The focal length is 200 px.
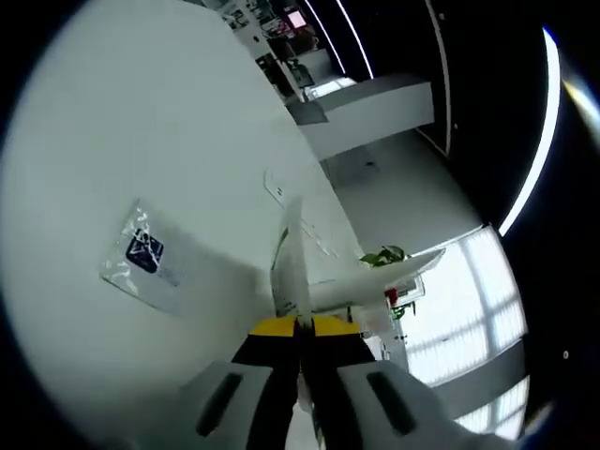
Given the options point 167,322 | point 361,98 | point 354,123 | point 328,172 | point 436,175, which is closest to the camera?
point 167,322

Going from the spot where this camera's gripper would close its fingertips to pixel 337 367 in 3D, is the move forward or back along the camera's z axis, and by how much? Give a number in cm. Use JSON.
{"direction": "back", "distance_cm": 6.9}

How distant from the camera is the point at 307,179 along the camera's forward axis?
577 millimetres

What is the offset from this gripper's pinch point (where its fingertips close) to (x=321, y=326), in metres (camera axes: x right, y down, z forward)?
(0.011, -0.001, -0.037)

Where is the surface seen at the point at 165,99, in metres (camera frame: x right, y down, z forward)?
(-0.139, -0.126, 0.132)

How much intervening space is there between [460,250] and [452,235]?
241mm

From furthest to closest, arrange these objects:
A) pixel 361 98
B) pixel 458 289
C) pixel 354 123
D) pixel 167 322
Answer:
pixel 354 123
pixel 361 98
pixel 458 289
pixel 167 322

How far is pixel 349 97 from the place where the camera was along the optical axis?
220.4 cm

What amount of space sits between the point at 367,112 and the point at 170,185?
8.953 feet

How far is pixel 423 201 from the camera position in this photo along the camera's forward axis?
2510mm

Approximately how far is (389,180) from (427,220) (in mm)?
925

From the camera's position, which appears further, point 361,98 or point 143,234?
point 361,98

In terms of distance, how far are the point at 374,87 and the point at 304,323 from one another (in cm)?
298.1

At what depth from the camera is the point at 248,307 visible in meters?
0.167

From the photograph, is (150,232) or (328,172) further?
(328,172)

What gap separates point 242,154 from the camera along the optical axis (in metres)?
0.256

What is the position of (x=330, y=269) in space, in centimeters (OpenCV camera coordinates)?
(6.6, 10.7, 47.2)

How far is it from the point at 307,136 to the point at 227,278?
262.6 cm

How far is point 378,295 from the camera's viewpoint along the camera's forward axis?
164mm

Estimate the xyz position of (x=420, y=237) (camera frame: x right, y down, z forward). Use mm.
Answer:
(1558, 162, 2308)

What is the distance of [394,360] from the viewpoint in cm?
174.8

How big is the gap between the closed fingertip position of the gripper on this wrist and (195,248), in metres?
0.088

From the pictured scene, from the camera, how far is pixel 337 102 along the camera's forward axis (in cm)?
223.5

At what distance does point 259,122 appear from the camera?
0.360 meters

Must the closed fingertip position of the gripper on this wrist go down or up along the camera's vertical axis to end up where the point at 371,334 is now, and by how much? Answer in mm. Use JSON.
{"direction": "down", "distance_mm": 70}

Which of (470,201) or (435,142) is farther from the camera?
(435,142)

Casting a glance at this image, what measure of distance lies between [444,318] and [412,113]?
277.0 cm
